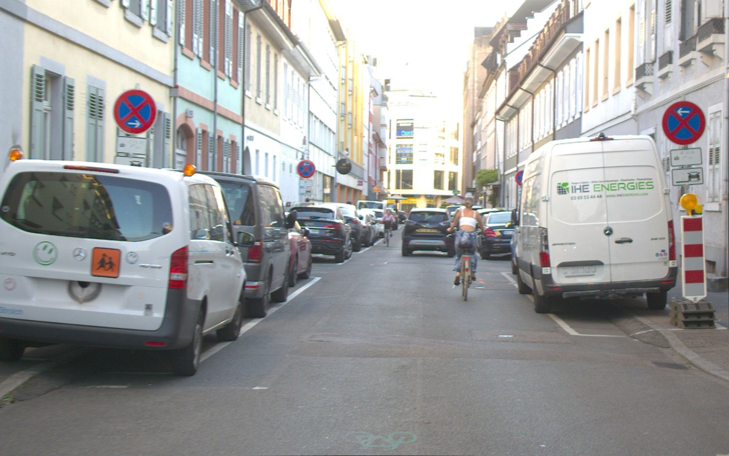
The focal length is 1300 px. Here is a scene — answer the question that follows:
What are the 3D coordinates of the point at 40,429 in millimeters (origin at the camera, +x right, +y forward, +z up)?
(-2283, 9230, -1455)

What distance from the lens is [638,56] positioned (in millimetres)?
37530

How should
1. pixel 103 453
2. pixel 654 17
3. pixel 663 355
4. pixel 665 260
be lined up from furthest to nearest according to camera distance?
pixel 654 17 > pixel 665 260 > pixel 663 355 > pixel 103 453

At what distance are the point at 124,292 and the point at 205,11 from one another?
2217 centimetres

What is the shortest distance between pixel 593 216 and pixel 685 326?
2.14 m

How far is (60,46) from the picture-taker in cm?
2008

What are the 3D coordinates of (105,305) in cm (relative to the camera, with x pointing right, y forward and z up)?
(-215, 1090, -69)

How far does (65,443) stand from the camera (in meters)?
8.69

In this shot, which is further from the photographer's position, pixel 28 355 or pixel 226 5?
pixel 226 5

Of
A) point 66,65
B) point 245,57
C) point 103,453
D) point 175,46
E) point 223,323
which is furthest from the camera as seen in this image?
point 245,57

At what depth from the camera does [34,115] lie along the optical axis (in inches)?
747

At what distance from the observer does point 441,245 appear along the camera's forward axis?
137 ft

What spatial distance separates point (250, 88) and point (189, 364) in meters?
29.7

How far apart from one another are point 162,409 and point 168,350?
2.76 feet

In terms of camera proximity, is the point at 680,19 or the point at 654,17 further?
the point at 654,17

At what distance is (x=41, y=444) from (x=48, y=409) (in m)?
1.58

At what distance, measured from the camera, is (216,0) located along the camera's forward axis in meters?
34.8

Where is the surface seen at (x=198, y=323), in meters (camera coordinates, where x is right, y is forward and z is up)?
(-1.42, 11.23, -0.86)

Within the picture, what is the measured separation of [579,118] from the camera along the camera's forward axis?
52.1 m

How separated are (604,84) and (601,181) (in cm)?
2726

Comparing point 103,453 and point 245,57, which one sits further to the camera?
point 245,57

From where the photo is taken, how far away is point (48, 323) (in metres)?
11.1

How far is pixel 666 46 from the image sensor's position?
32.6 m
